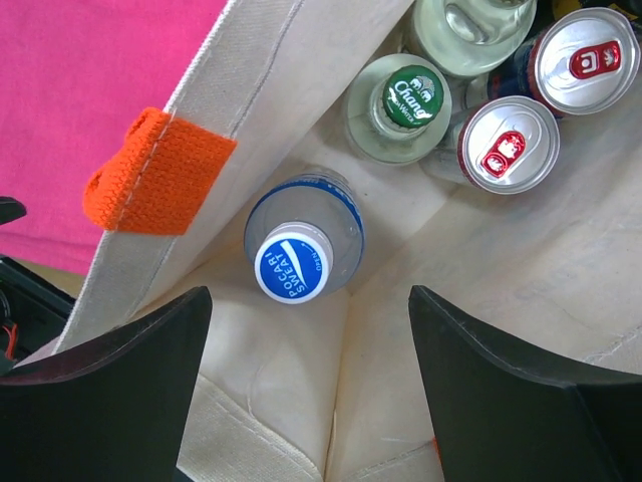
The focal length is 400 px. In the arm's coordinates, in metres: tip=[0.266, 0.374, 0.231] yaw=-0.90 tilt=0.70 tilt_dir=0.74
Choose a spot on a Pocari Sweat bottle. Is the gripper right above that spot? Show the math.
Pocari Sweat bottle: pixel (304, 230)
Where the gripper would land: (309, 289)
Error right in the picture ≈ -0.001 m
Error up in the picture ≈ 0.023 m
Picture right, in the arm's axes = (cos(yaw), sin(yaw)) = (cos(-0.90), sin(-0.90)) = (0.622, -0.783)
Picture up, in the arm's axes = (-sin(yaw), cos(yaw)) = (0.783, 0.622)
Move = error right × picture right + error up × picture up = -0.001 × (0.622, -0.783) + 0.023 × (0.783, 0.622) = (0.017, 0.015) m
New position = tip + move = (0.266, 0.374) + (0.017, 0.015) = (0.283, 0.389) m
Distance to move = √(0.017² + 0.015²) = 0.023 m
Lined up (within 0.02 m)? 0.023 ≥ 0.02, so no
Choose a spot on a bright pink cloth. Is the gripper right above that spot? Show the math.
Bright pink cloth: pixel (85, 64)
Where the gripper would land: (309, 289)
Error right in the picture ≈ -0.196 m
Error up in the picture ≈ 0.135 m
Picture right, in the arm's axes = (cos(yaw), sin(yaw)) = (cos(-0.90), sin(-0.90)) = (0.622, -0.783)
Picture up, in the arm's axes = (-sin(yaw), cos(yaw)) = (0.783, 0.622)
Move = error right × picture right + error up × picture up = -0.196 × (0.622, -0.783) + 0.135 × (0.783, 0.622) = (-0.016, 0.237) m
New position = tip + move = (0.266, 0.374) + (-0.016, 0.237) = (0.250, 0.611) m
Distance to move = √((-0.016)² + 0.237²) = 0.238 m
Lined up (within 0.02 m)? 0.238 ≥ 0.02, so no
